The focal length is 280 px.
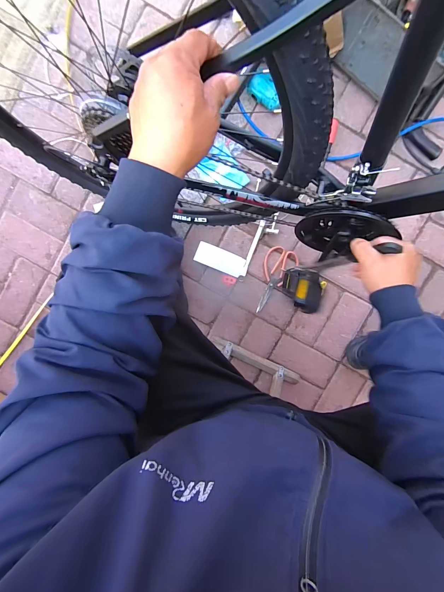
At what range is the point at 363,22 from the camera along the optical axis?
2.071 ft

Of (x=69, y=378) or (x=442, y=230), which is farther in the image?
(x=442, y=230)

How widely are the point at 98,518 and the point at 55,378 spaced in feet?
0.392

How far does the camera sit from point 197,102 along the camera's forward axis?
0.825 ft

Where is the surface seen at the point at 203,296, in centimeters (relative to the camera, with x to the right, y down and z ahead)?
(-5.6, 0.1, 86.5)

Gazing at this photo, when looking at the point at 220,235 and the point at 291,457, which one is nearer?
the point at 291,457

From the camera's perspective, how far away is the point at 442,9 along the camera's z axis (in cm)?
22.9

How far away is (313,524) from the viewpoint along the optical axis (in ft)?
0.745

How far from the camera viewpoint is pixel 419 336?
0.368m

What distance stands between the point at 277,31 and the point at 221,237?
596mm

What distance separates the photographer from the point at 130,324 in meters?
0.279

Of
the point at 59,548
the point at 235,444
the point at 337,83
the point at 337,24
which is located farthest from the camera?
the point at 337,83

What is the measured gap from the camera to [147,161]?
25.5 cm

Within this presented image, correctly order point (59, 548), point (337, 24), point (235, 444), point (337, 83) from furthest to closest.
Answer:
1. point (337, 83)
2. point (337, 24)
3. point (235, 444)
4. point (59, 548)

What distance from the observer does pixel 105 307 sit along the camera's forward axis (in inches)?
10.33

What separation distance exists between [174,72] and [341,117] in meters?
0.740

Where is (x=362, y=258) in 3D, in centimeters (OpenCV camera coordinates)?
(21.7, -5.8, 43.7)

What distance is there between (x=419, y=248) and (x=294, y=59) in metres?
0.766

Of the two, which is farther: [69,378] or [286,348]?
[286,348]

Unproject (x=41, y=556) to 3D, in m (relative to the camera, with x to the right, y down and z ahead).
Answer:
(-0.099, 0.143, 0.155)

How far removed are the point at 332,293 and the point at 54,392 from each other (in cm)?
78.4

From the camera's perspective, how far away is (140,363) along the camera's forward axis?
1.003ft

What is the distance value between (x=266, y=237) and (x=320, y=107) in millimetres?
504
